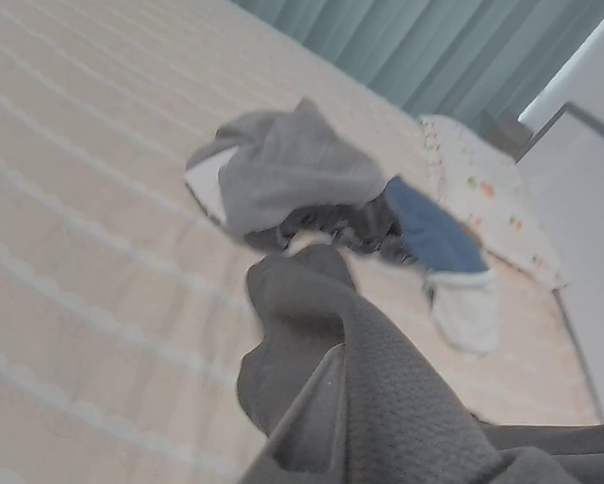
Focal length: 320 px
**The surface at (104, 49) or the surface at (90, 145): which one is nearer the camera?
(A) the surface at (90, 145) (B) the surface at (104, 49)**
A

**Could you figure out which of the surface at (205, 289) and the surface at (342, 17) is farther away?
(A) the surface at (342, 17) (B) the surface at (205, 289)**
A

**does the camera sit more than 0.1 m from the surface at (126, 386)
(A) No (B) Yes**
B

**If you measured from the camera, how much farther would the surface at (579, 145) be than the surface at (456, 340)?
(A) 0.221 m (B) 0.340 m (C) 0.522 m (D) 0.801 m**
B

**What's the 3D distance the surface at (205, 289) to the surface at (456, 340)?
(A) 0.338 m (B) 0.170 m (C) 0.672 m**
A

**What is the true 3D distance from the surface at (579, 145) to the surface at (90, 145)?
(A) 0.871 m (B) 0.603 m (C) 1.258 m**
C

